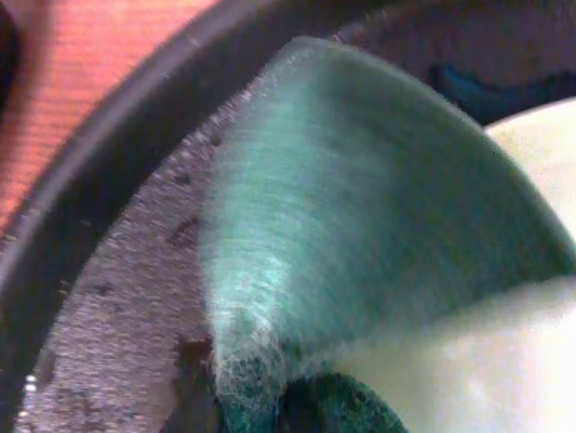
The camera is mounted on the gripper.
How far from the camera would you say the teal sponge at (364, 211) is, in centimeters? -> 10.2
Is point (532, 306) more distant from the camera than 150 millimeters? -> no
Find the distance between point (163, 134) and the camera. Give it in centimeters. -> 12.6
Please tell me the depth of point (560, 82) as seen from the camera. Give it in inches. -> 4.9
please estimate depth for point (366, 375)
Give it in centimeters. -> 11.1
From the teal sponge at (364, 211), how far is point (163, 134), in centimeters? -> 5.8
